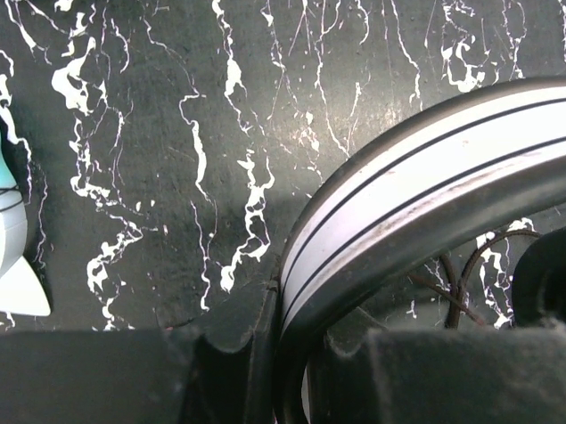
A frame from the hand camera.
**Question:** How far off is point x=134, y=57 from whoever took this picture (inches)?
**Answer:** 12.0 in.

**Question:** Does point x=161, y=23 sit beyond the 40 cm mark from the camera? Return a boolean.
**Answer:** False

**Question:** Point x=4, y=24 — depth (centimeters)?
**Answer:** 30.1 cm.

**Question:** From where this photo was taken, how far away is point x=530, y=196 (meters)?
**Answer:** 0.063 m.

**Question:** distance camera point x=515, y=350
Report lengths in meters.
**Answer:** 0.032 m.

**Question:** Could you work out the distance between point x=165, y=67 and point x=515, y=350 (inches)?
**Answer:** 12.6 in.

